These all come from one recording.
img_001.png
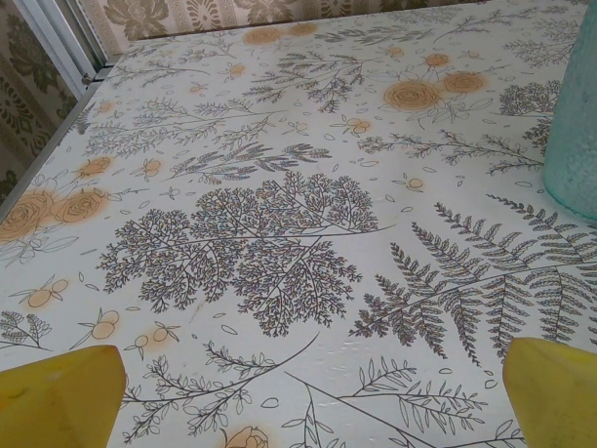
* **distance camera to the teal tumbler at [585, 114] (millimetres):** 152
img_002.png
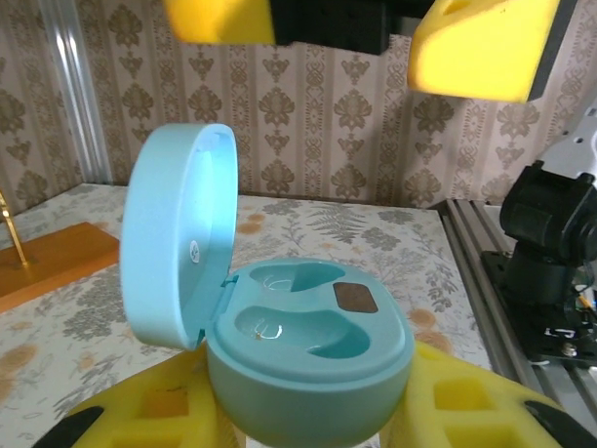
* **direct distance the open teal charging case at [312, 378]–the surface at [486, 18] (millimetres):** 88
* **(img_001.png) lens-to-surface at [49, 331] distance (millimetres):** 191
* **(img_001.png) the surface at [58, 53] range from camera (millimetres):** 409
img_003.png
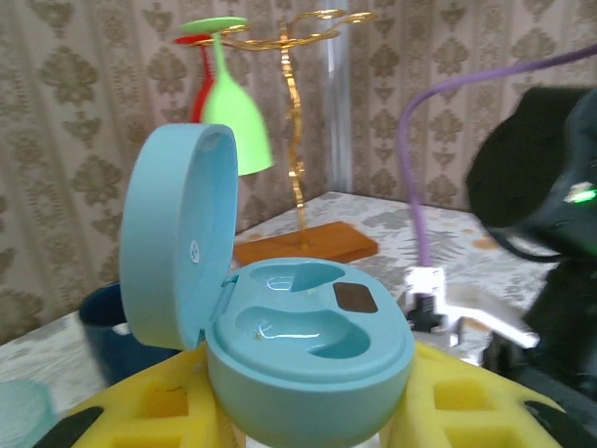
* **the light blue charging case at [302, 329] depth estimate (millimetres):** 74
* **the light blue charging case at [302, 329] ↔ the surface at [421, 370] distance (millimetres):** 23
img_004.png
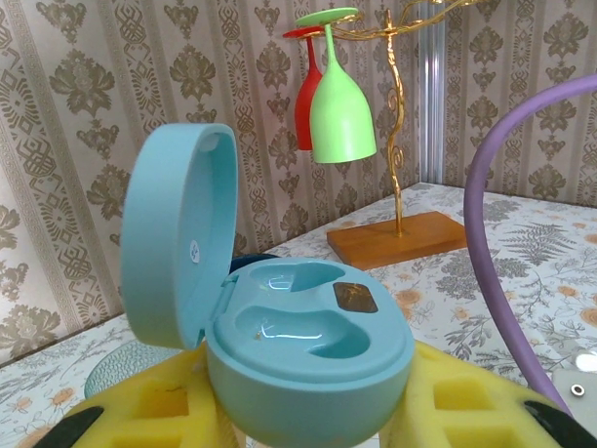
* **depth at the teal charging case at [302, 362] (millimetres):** 58
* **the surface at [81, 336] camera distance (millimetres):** 479
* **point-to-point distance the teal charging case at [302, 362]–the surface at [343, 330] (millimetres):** 17
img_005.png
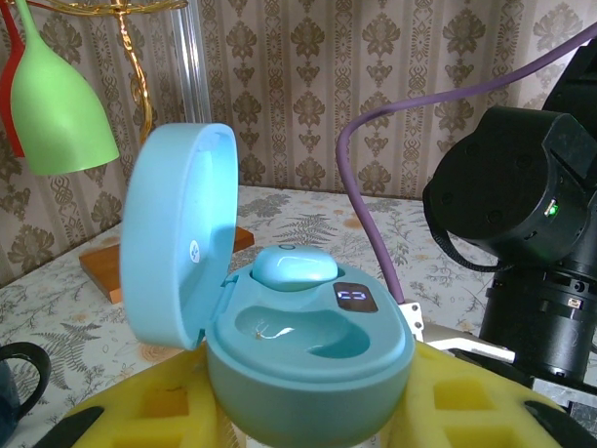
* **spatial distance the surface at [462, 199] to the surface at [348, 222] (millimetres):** 465
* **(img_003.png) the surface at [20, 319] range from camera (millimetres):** 481
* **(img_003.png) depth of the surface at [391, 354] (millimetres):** 61
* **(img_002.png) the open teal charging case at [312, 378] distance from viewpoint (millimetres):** 56
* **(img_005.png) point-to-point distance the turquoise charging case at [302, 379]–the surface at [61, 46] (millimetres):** 671
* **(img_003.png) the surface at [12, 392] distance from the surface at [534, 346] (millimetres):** 322
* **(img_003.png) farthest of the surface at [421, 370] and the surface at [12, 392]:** surface at [12, 392]
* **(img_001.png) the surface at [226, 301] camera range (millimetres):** 188
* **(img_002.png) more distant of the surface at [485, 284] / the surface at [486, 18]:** surface at [485, 284]
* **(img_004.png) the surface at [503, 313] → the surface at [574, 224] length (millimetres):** 613
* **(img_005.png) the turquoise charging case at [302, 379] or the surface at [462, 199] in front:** turquoise charging case at [302, 379]
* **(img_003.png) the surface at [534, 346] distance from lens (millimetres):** 201
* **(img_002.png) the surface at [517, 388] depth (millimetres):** 64
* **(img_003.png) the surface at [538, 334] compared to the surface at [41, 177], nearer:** surface at [538, 334]
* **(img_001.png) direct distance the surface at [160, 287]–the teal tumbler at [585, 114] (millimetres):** 210
